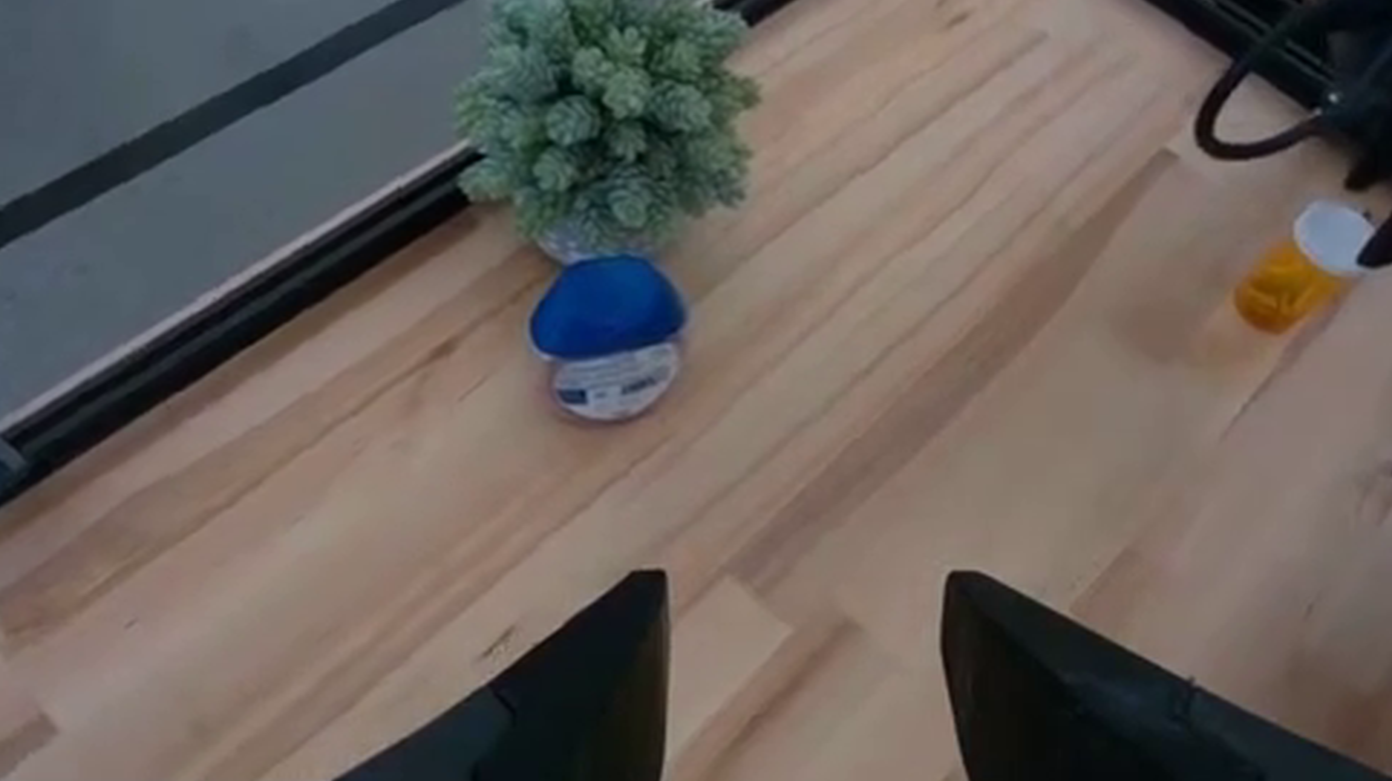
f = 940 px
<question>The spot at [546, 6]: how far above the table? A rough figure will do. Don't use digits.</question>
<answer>one hundred thirty-seven millimetres</answer>
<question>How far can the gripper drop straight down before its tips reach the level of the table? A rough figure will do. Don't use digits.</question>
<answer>three hundred twenty-three millimetres</answer>
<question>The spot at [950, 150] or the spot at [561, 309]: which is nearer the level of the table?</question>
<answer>the spot at [950, 150]</answer>
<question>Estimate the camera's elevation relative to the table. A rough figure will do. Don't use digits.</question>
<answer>four hundred twenty-eight millimetres</answer>
